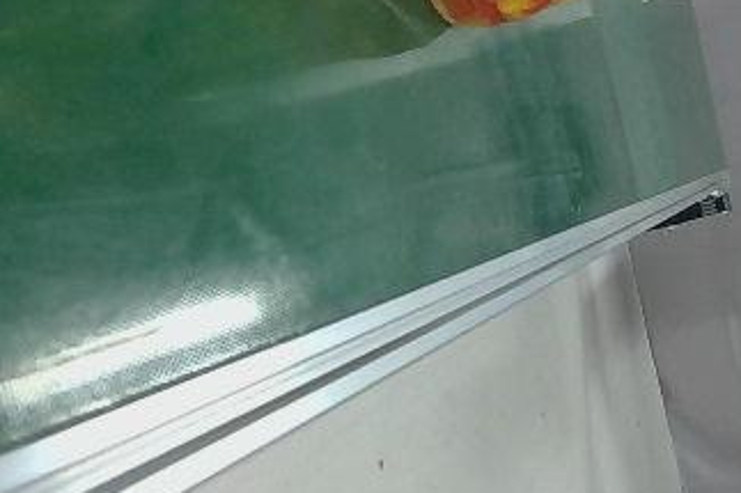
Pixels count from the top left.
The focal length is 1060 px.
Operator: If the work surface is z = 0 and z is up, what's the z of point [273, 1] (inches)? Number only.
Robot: 0.0
